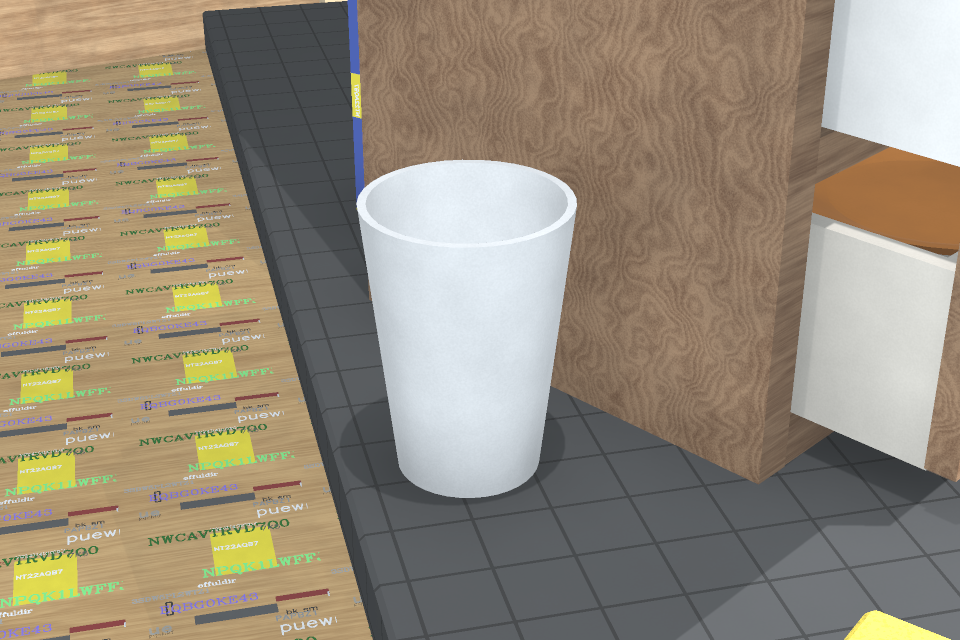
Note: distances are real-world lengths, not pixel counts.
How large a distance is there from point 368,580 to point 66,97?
3.055 metres

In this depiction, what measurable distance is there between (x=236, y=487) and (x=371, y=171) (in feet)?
4.718

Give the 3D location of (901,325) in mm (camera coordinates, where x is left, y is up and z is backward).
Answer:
(-140, -2, -508)

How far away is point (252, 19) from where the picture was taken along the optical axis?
1042 mm

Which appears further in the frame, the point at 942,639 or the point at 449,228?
the point at 449,228

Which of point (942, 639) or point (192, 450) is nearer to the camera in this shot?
point (942, 639)

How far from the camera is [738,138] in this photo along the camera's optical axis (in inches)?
19.54

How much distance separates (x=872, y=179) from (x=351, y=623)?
117.4 cm

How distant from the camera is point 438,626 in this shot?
47.4cm

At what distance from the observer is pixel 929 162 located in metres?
0.749

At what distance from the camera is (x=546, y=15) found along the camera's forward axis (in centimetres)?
53.8

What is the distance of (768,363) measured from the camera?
20.47 inches

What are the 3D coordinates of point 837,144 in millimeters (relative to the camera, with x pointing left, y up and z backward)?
(-118, 58, -504)

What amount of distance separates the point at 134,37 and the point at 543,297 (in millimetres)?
3260

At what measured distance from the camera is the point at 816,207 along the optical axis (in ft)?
2.237

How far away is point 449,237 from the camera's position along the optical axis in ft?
1.803

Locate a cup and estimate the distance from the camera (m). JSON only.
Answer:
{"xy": [467, 315], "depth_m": 0.492}

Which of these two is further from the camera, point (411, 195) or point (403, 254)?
point (411, 195)
